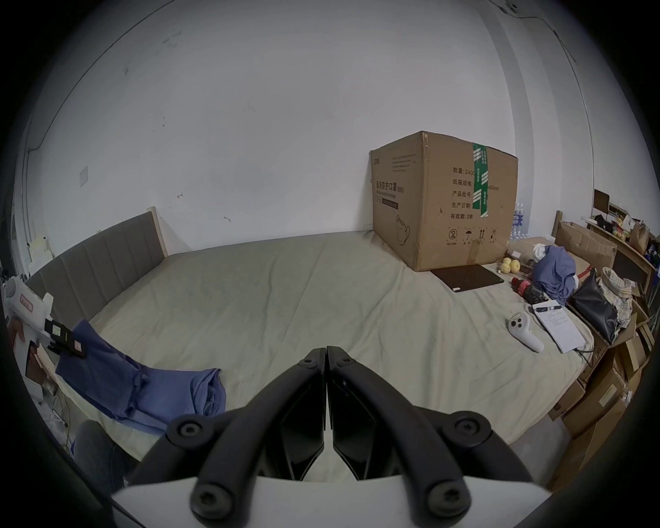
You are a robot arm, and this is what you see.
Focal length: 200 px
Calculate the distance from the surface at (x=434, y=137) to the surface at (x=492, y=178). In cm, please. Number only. 30.9
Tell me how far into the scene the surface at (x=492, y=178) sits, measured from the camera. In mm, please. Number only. 540
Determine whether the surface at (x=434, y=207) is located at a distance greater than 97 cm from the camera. No
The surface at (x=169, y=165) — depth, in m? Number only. 0.901
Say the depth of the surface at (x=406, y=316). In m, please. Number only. 0.468
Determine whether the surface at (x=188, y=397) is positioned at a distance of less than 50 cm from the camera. Yes
